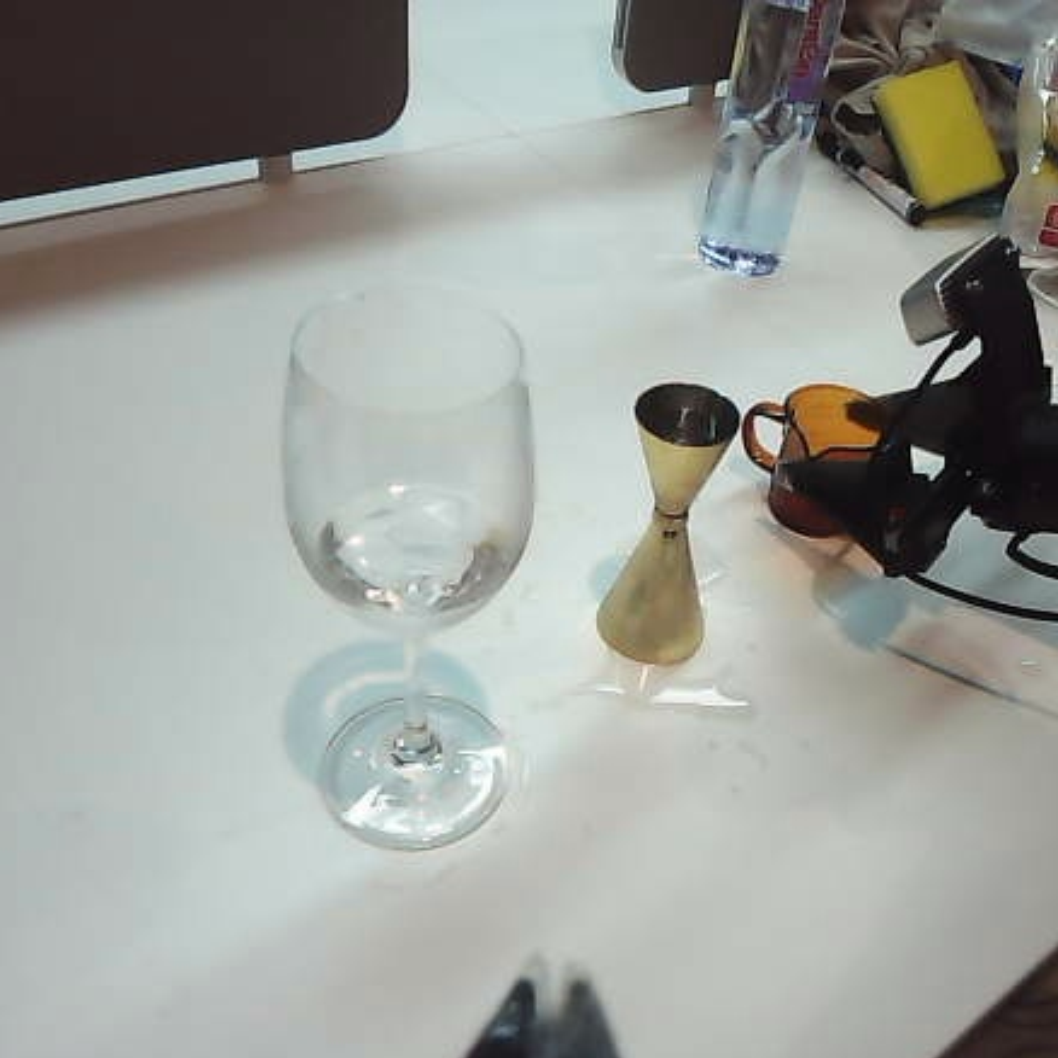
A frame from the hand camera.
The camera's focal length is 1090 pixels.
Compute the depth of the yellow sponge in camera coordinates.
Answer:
866 mm
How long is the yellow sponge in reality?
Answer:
103 mm
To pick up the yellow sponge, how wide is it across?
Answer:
71 mm
